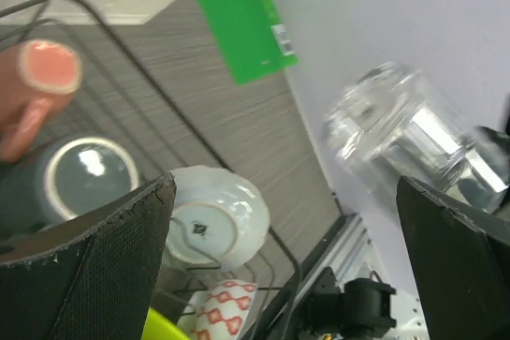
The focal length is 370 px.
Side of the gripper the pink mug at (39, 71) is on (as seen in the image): left
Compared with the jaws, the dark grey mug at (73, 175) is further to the left in the image.
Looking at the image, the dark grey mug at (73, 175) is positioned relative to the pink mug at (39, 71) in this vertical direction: down.
